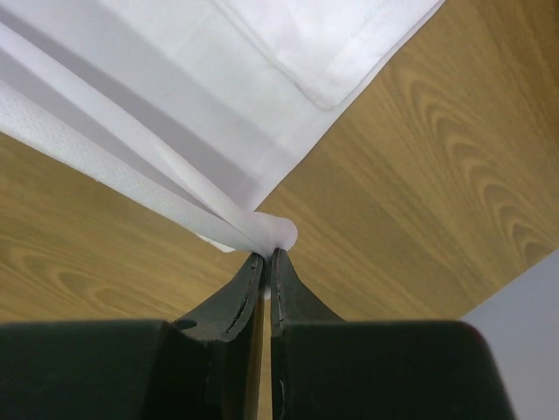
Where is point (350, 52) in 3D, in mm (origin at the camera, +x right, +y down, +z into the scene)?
(34, -79, 168)

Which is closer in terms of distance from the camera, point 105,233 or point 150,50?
point 150,50

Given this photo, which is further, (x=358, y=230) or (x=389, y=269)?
(x=389, y=269)

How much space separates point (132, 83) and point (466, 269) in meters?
0.26

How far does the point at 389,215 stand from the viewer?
22.5 cm

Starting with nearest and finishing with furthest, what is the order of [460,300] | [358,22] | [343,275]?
[358,22], [343,275], [460,300]

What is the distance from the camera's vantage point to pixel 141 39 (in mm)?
149

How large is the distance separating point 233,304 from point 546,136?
0.23m

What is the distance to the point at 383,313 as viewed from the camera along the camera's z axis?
0.899ft

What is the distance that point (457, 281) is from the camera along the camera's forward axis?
272 mm

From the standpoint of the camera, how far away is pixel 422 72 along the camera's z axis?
18.0 cm

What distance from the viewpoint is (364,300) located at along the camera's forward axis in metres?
0.26

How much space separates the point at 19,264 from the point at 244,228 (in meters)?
0.14

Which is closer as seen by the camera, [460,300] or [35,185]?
[35,185]

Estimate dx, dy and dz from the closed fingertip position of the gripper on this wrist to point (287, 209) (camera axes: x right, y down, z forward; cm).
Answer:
(0.9, -2.1, 5.8)

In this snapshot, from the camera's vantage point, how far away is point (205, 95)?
0.17m

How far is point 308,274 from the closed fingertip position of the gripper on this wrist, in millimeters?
94

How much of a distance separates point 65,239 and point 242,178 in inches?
4.07

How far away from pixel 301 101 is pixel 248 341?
0.14 meters

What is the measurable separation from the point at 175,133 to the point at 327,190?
3.58 inches

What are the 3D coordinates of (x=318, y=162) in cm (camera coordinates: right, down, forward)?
(2.1, -2.8, 19.5)

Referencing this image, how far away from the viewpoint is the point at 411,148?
0.664 ft

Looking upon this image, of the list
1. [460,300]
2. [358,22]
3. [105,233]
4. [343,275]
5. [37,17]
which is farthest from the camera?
[460,300]

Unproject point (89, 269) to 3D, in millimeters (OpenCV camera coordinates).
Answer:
(-113, 33, 202)

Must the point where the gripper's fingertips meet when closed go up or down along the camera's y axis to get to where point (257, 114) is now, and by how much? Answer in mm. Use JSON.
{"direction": "up", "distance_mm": 69}

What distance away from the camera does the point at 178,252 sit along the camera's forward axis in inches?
8.20

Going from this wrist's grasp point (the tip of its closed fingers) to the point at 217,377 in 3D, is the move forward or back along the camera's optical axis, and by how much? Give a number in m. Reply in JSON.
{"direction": "back", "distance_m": 0.097}
